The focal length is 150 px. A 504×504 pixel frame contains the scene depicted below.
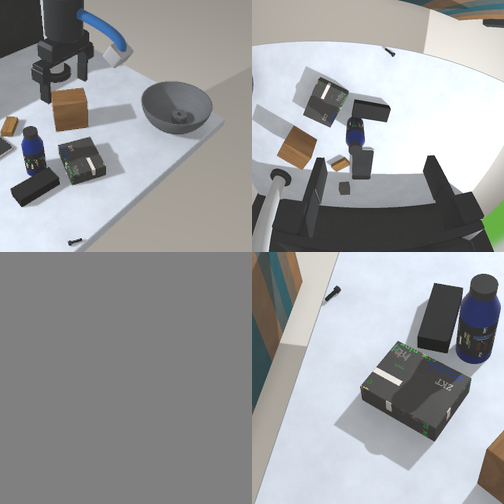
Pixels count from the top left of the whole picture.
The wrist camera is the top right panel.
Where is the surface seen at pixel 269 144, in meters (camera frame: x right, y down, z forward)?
(-0.362, 0.062, 0.424)

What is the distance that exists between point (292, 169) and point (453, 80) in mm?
615

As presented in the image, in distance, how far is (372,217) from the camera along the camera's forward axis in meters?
0.63

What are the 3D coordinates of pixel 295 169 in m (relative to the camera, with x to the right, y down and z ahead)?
(-0.302, 0.164, 0.494)

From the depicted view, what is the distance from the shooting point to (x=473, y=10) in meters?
0.60

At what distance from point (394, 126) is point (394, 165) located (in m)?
0.16

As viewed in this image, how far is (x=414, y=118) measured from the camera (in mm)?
446

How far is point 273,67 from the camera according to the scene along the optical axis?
31.1 centimetres

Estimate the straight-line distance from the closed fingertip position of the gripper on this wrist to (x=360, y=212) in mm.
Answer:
658

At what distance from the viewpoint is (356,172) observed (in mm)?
519

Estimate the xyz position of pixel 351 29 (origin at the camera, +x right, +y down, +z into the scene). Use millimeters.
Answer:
(-156, -640, 867)

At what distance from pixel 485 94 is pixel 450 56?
30.45 inches

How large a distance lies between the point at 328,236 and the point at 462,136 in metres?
0.66

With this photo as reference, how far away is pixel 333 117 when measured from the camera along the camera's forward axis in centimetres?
37.5

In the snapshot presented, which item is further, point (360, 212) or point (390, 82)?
point (360, 212)

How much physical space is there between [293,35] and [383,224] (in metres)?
1.25

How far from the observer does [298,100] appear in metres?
0.37

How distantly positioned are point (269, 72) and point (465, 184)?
96.4 cm

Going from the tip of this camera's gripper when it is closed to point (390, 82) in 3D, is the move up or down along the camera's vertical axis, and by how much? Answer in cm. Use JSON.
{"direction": "up", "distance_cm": 14.1}

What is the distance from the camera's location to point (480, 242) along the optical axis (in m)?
0.52

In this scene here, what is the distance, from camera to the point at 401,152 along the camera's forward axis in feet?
1.67
